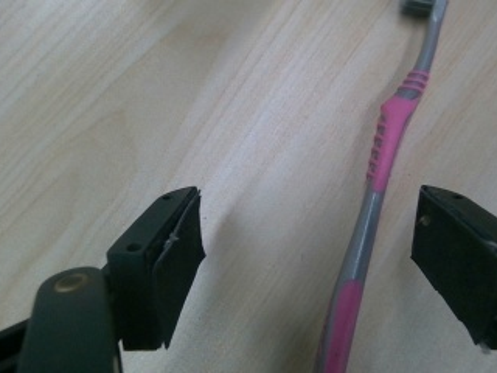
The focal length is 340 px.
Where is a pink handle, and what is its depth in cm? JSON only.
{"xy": [396, 109], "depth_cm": 12.3}
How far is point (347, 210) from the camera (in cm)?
12.8
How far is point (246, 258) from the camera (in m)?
0.12
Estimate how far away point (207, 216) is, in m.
0.13
